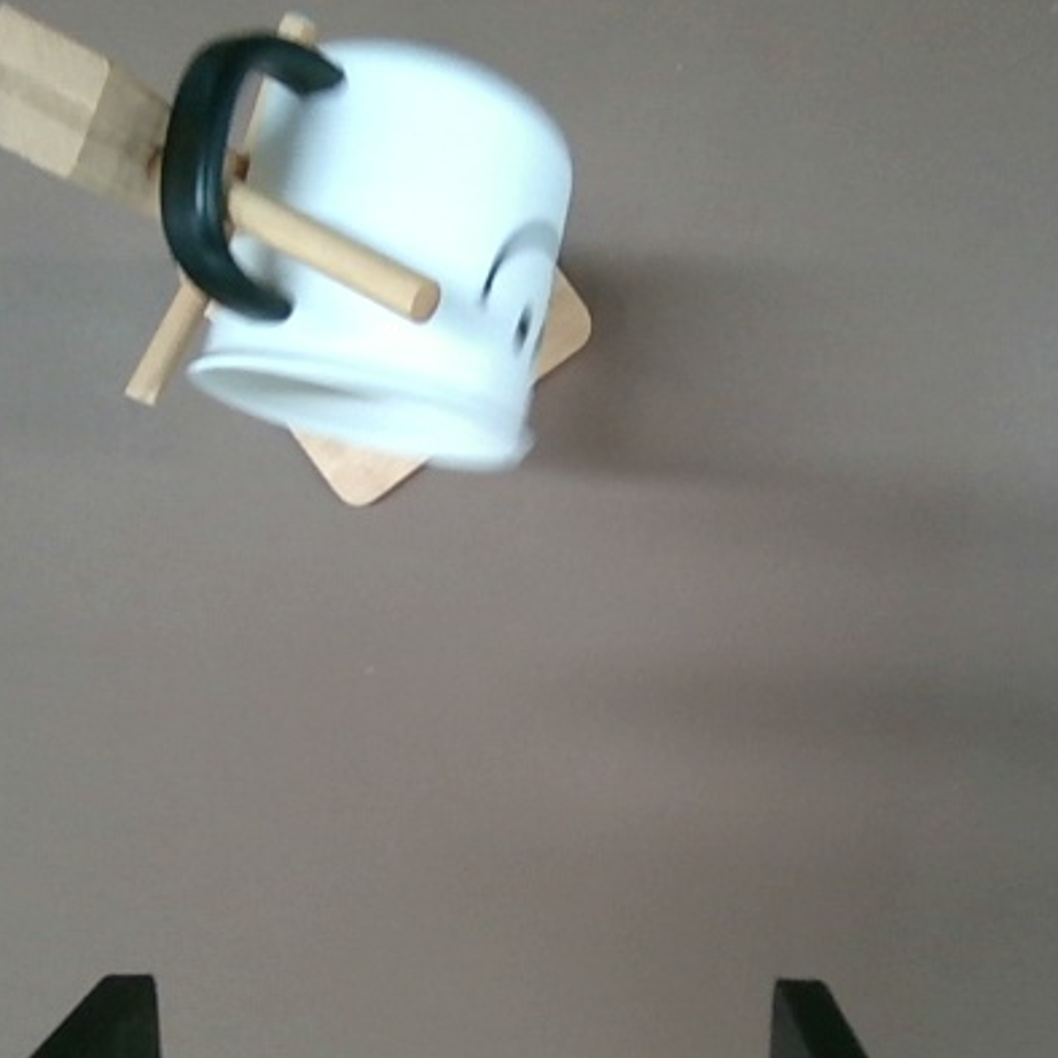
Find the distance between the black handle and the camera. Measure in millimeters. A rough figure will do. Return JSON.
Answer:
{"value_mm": 229}
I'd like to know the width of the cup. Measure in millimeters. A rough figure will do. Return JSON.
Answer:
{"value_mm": 102}
